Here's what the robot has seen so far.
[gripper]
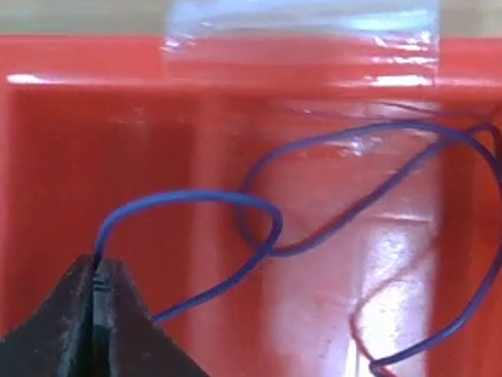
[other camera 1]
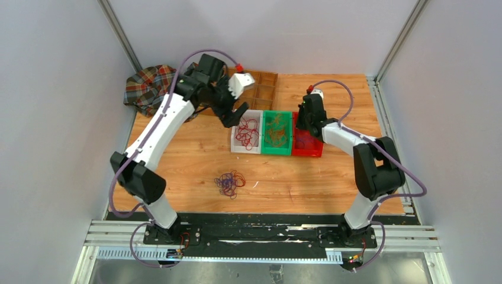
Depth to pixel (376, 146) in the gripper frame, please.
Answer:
~8.1 inches
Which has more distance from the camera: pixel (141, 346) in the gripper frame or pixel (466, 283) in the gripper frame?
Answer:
Pixel (466, 283) in the gripper frame
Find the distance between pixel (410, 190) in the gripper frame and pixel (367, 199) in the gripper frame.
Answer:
~0.4 inches
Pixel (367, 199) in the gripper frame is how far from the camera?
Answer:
~8.1 inches
